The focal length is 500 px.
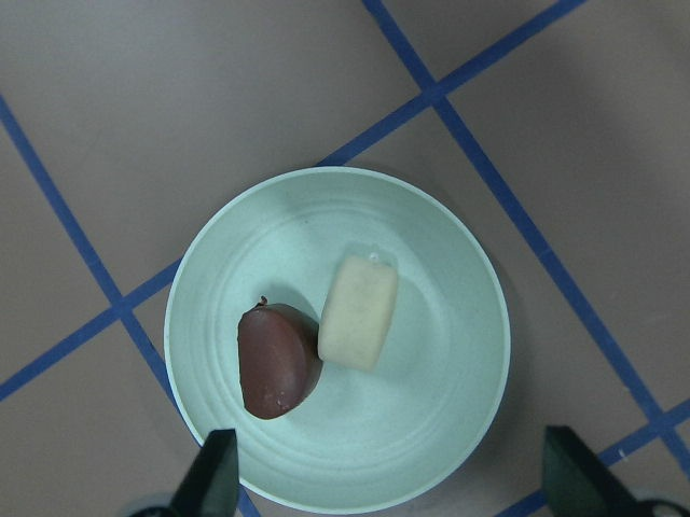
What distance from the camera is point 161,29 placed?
31.8 centimetres

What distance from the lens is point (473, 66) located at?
30.1 centimetres

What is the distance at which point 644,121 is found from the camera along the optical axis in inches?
11.52

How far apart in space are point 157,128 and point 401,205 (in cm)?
16.4

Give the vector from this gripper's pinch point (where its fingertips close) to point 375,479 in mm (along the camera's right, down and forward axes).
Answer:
(4, 73, 135)

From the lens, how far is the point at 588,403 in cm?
29.6

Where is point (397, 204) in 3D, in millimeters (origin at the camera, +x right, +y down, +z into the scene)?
(28, -31, 291)

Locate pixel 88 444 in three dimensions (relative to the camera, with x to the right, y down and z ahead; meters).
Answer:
(-0.170, 0.122, 0.325)

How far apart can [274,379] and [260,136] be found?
5.89 inches

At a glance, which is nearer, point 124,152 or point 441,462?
point 441,462

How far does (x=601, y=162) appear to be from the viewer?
0.295 metres

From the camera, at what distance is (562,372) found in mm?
297

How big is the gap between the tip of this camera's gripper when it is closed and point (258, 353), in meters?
0.128

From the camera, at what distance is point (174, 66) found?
31.8 centimetres

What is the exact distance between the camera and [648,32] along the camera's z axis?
29.3 centimetres

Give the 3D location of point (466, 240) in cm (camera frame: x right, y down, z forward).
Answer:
(6.5, -0.9, 27.8)

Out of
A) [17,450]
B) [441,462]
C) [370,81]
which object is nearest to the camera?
[441,462]

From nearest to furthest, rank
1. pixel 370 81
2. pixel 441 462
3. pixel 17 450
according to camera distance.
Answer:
pixel 441 462
pixel 370 81
pixel 17 450

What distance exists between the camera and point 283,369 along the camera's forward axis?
10.65 inches

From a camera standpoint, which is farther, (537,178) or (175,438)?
(175,438)

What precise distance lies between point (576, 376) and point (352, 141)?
0.196m

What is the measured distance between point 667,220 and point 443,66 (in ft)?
0.528

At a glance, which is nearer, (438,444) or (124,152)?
(438,444)

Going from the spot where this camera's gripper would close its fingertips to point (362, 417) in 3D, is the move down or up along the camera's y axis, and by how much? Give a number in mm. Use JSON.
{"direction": "down", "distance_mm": 40}

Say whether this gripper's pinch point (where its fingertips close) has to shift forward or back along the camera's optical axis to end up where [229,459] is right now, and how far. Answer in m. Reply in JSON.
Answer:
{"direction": "back", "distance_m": 0.024}

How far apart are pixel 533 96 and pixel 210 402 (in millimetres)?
268

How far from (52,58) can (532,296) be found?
342 millimetres
